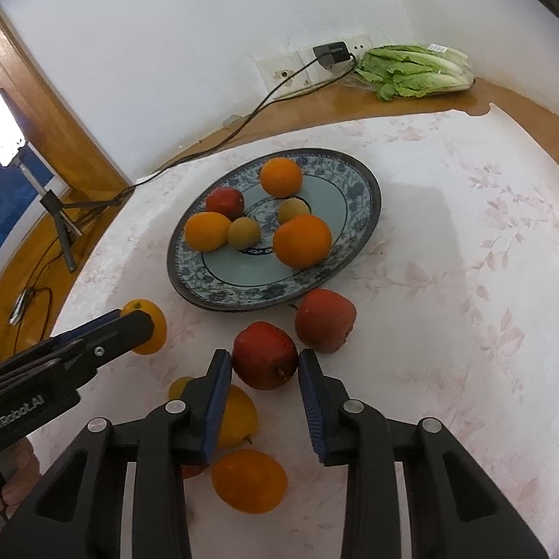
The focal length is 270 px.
**Looking at the gripper camera image, is the red fruit at (264, 354) narrower than 0.01 meters?
1. Yes 2. No**
2.

**So to get the orange at (247, 478) to the red apple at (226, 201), are we moving it closer to the camera or farther from the camera?
1. farther 2. closer**
1.

**Suppose the red apple doesn't move. Would the red fruit at (264, 354) have to travel farther from the camera or closer to the camera to reach it?
1. farther 2. closer**
1.

**The blue-patterned plate at (228, 280) doesn't move, so does the orange at (247, 478) have to travel farther from the camera or closer to the camera to get to it?
1. closer 2. farther**
2.

